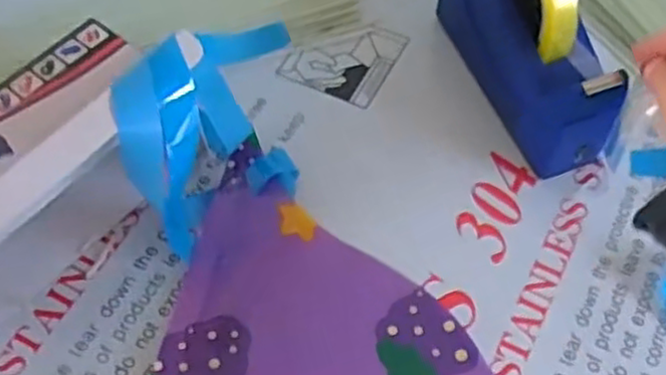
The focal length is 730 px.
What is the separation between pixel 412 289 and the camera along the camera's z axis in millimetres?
545

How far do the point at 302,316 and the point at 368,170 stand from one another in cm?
13.8

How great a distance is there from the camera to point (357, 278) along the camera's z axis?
1.805 feet

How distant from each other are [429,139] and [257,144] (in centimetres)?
14.3

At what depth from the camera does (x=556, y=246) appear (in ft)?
1.834

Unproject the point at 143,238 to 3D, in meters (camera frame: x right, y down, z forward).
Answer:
(-0.147, 0.041, 0.587)

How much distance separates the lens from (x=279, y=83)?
66.4cm

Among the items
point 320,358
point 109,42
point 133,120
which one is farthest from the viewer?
point 109,42

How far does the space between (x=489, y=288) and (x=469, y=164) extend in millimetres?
113

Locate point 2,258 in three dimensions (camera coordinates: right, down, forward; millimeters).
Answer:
(-234, 52, 543)

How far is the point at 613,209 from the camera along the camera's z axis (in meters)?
0.575

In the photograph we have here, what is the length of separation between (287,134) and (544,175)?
0.217m

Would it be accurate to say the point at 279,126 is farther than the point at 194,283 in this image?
Yes

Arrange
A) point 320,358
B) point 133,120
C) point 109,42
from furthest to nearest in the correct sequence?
point 109,42, point 320,358, point 133,120

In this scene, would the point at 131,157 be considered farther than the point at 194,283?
No

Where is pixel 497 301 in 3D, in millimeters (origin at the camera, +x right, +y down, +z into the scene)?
(123, 85, 535)

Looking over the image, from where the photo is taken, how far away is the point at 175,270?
57.1cm

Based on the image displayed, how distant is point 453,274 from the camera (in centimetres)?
55.0

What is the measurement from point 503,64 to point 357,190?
0.157 metres

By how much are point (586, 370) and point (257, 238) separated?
0.865ft

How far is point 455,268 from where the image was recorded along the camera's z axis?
0.554 meters

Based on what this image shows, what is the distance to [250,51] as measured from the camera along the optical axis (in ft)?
2.232

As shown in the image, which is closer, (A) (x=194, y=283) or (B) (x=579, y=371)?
(B) (x=579, y=371)
